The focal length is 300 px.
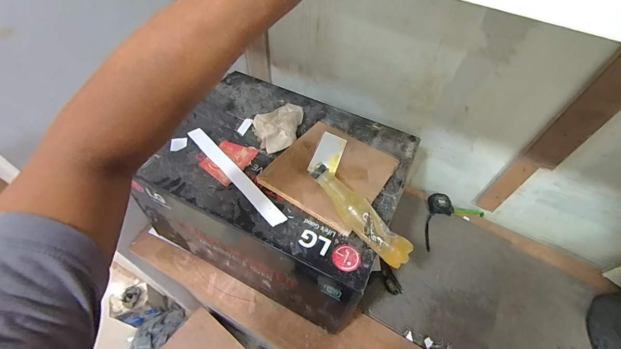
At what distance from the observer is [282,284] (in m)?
0.64

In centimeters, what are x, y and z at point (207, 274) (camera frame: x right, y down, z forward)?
(-26.7, 25.9, 76.8)

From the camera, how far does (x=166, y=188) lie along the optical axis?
1.872 ft

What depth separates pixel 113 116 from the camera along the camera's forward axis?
246 mm

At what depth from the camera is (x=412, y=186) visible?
0.99m

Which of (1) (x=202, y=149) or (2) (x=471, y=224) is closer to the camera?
(1) (x=202, y=149)

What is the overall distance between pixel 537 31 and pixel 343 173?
449mm

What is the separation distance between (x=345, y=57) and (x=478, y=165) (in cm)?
47.9

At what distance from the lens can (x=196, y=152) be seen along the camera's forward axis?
63.8 centimetres

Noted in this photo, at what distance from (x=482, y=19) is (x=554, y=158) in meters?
0.37

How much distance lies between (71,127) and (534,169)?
910 mm

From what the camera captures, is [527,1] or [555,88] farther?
[555,88]

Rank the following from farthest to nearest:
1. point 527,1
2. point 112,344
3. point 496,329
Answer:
1. point 112,344
2. point 496,329
3. point 527,1

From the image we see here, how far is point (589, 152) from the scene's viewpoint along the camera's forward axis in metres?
0.65

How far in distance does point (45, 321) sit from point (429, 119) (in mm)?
819

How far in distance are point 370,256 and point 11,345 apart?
0.44 meters

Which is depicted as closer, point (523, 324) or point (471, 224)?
point (523, 324)

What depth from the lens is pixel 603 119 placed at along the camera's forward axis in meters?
0.58

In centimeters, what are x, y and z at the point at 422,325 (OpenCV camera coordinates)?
(27.6, 37.3, 73.1)

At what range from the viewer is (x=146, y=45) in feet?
0.78

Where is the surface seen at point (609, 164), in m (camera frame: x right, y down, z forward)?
(0.654, -0.022, 0.647)

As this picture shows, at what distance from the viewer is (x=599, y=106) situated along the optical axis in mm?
568

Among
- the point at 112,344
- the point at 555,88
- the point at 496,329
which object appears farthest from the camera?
the point at 112,344
